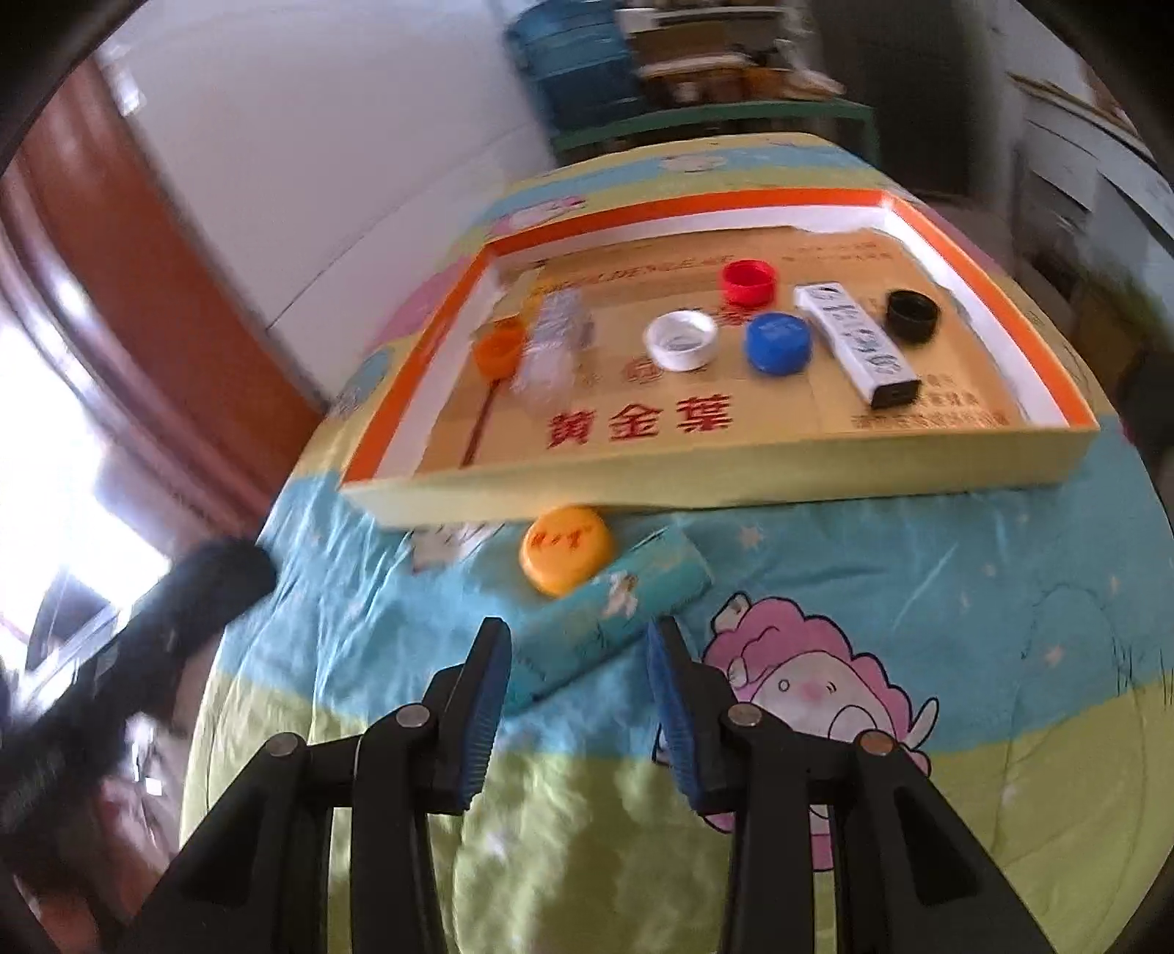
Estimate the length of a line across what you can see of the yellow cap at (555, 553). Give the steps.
True size ≈ 3.1 cm
Edges: (525, 574), (603, 522)
Size in pixels = √((603 - 525)² + (574 - 522)²) = 94 px
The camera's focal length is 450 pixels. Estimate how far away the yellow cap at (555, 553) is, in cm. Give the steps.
Depth = focal length · true size / size in pixels = 450 · 3.1 / 94 = 14.8 cm
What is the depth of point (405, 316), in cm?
33.9
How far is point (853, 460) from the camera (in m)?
0.12
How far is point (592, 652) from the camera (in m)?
0.12
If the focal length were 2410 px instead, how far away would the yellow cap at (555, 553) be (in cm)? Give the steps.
Depth = focal length · true size / size in pixels = 2410 · 3.1 / 94 = 79.5 cm
